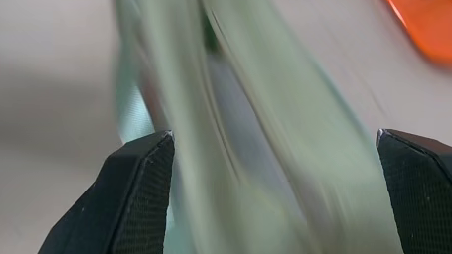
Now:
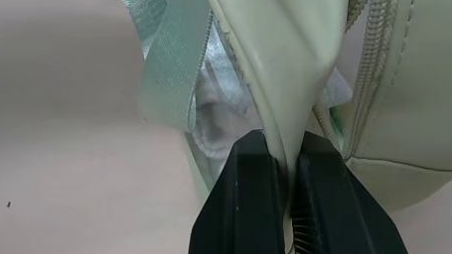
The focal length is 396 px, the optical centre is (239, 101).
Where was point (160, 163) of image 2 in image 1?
out of view
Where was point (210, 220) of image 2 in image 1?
on the gripper
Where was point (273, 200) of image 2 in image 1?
on the gripper
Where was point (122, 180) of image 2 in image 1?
out of view
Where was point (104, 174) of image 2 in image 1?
out of view
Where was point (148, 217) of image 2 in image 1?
out of view
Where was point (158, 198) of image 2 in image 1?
out of view
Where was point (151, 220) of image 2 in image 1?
out of view
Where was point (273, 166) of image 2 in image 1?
on the gripper
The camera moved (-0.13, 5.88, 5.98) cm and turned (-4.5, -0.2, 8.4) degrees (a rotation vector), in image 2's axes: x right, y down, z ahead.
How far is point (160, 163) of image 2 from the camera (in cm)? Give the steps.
In image 1: out of view, so can't triangulate
Depth by eye ≈ 21.3 cm
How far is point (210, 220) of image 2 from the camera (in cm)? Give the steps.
In image 1: it moves with the camera, so can't triangulate
Depth by eye ≈ 6.6 cm
